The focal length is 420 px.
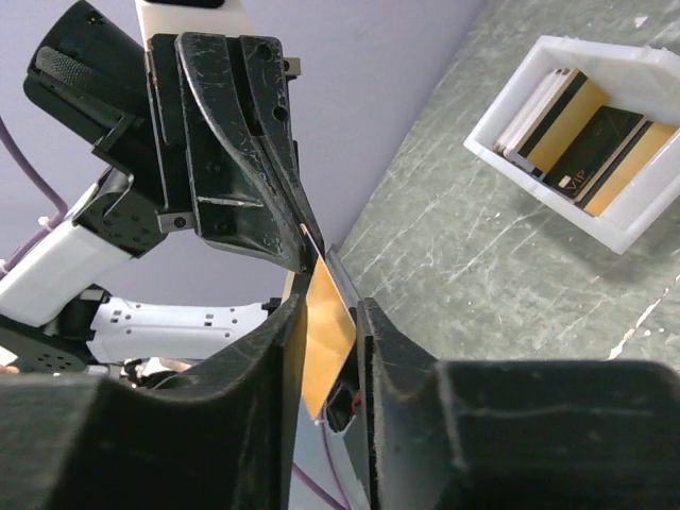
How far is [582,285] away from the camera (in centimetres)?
34.3

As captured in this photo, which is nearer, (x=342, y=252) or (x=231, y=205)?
(x=231, y=205)

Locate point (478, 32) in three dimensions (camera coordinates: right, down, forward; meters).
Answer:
(0.205, -0.345, 0.651)

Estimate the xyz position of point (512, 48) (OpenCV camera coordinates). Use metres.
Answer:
(0.220, -0.273, 0.554)

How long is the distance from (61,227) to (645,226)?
44.2 centimetres

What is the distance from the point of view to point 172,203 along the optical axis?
218mm

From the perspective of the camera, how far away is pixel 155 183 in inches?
11.34

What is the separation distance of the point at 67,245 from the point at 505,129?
1.347 feet

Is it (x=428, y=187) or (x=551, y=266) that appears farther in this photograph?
(x=428, y=187)

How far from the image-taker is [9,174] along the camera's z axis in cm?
61.3

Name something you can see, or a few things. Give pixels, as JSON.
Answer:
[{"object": "white tray", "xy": [508, 159]}]

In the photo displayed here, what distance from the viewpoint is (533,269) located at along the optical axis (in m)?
0.391

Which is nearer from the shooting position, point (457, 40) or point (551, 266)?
point (551, 266)

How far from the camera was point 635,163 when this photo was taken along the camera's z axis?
33.6 cm

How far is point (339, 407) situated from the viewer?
56.2 centimetres

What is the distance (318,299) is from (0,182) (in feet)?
2.238

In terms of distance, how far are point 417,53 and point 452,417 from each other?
2.470 feet

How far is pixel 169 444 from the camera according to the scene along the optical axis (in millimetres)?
47
